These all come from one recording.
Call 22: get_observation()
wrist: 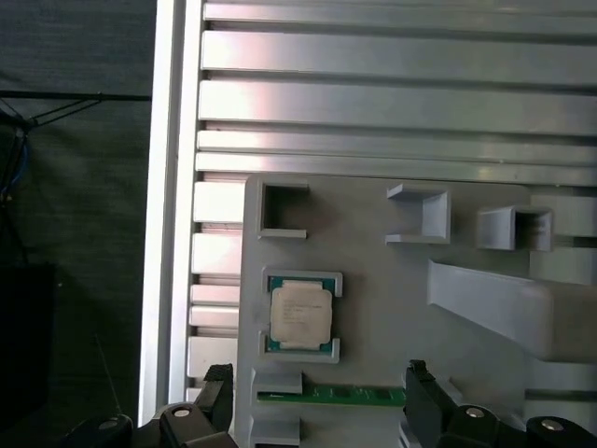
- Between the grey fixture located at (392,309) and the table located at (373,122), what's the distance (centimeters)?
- 14.3 centimeters
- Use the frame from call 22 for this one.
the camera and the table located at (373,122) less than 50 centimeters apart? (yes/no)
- yes
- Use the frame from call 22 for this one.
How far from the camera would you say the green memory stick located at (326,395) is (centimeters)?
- 26.0 centimeters
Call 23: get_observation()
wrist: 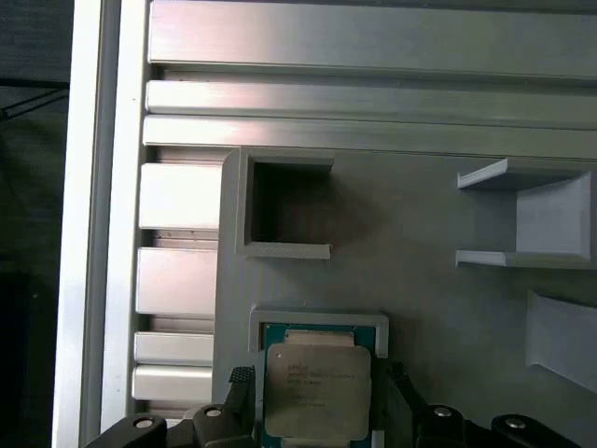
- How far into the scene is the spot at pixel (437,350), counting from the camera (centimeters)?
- 16.5 centimeters
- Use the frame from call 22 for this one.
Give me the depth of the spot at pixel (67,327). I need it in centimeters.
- 112.2 centimeters
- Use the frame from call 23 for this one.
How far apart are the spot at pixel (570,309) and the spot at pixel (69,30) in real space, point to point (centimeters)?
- 134.0 centimeters
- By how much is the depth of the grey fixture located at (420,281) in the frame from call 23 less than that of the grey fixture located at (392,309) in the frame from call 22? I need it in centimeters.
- 11.1 centimeters
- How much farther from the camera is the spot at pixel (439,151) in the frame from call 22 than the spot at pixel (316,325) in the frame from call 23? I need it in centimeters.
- 13.2 centimeters
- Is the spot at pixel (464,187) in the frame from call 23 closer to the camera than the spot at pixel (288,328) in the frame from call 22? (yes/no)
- yes
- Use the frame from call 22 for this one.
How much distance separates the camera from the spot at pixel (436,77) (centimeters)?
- 28.7 centimeters
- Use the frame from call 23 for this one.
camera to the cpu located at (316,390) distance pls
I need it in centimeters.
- 14.9 centimeters
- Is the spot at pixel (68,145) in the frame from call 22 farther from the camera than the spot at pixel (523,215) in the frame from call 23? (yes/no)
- yes
